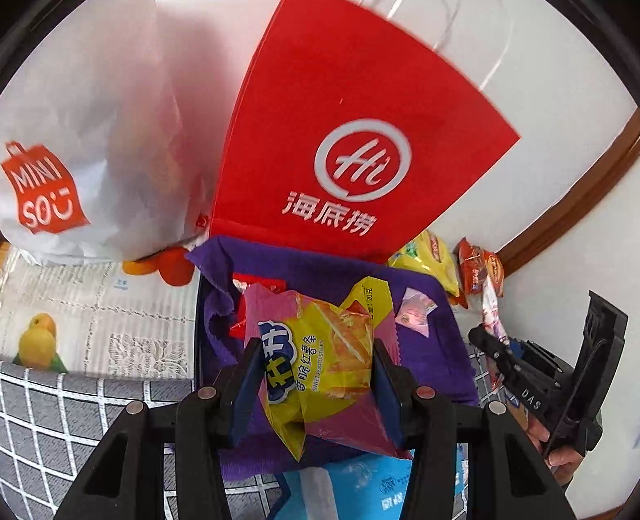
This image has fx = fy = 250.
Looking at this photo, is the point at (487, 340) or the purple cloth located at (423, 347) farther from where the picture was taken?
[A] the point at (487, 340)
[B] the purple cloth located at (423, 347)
B

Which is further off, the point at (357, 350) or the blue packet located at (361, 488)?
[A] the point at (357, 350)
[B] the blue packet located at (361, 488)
B

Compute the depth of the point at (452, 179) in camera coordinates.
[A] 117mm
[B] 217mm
B

